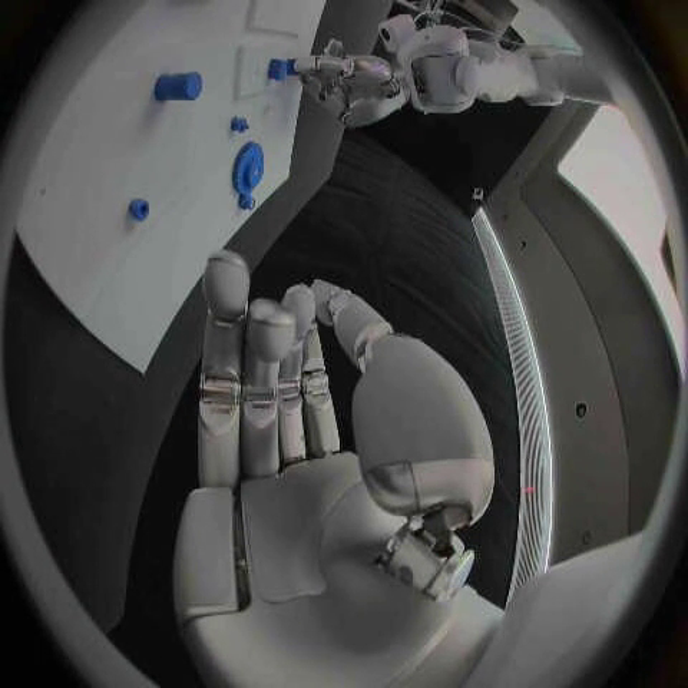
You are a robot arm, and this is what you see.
Depth estimate for the surface at (380, 241), please. [m] Roughly is fine. Leave out the unit.
=> 1.3
Depth estimate for the surface at (460, 281), please. [m] Roughly is fine. Leave out the unit.
=> 1.5
Depth estimate for the surface at (184, 268), please. [m] Roughly is fine. Leave out the unit.
=> 0.2
Depth estimate for the surface at (387, 162), please. [m] Roughly is fine. Leave out the unit.
=> 2.2
